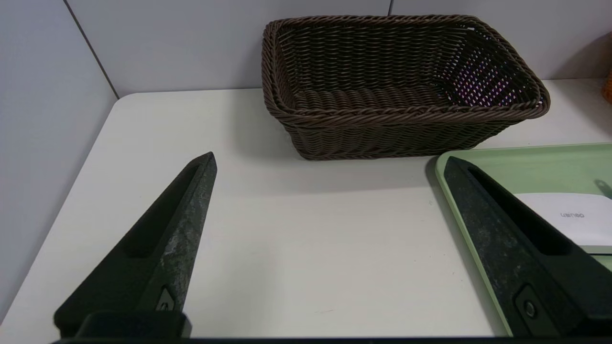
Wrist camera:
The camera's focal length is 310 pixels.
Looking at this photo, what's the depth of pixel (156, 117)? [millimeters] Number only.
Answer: 438
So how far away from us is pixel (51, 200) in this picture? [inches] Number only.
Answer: 13
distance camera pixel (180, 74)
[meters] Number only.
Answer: 0.46
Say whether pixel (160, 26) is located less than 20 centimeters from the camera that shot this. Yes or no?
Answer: no
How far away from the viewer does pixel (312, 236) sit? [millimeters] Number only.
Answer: 318
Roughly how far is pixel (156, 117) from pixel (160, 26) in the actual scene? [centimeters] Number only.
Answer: 12
